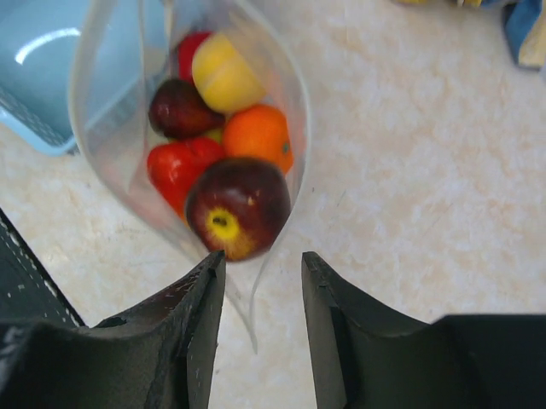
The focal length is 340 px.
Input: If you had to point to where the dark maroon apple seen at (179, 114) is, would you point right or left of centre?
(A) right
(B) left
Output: B
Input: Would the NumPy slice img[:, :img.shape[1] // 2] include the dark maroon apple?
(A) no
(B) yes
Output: B
